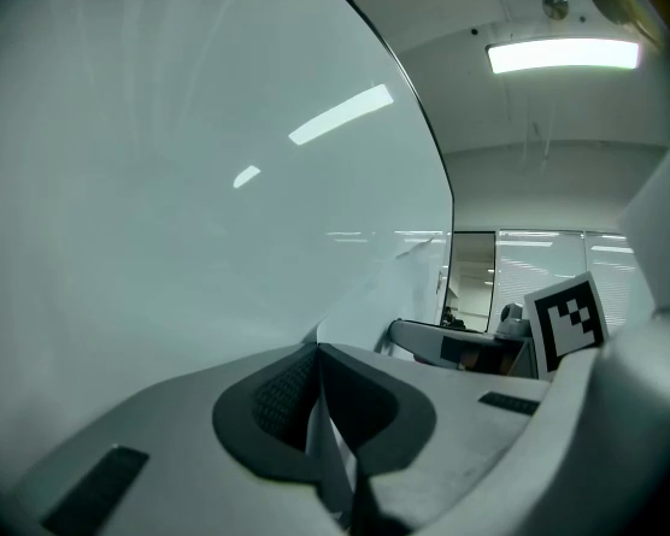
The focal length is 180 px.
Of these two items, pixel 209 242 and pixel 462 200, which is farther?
pixel 462 200

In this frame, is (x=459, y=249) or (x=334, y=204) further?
(x=459, y=249)

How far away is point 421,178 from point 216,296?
0.300 meters

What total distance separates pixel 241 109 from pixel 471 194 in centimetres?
304.1

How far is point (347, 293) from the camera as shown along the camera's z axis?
0.457 feet

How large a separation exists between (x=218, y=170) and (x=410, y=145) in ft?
0.839

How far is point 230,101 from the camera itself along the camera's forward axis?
0.054 m

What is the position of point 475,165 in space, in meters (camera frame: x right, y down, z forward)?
(2.057, -1.426, 2.062)

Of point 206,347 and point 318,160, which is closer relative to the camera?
point 206,347

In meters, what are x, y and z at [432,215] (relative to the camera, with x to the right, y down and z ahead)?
(0.181, -0.096, 0.312)

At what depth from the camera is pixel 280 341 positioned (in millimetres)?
90

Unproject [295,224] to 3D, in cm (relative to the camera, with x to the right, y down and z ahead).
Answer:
(-2.0, -2.2, 9.0)

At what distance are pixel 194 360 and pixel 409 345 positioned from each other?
0.563 ft

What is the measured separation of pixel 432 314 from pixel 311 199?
0.403m

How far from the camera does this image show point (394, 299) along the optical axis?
20.1 centimetres

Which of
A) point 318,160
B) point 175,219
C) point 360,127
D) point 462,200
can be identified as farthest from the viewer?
point 462,200

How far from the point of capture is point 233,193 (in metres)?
0.064

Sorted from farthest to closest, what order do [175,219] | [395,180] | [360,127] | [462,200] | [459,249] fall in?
[459,249]
[462,200]
[395,180]
[360,127]
[175,219]

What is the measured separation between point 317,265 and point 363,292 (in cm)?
6.0

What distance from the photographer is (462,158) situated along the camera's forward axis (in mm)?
2178

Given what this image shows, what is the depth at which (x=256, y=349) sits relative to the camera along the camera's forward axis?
80 millimetres

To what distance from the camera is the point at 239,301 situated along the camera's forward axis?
7.2 cm

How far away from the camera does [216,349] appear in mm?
65
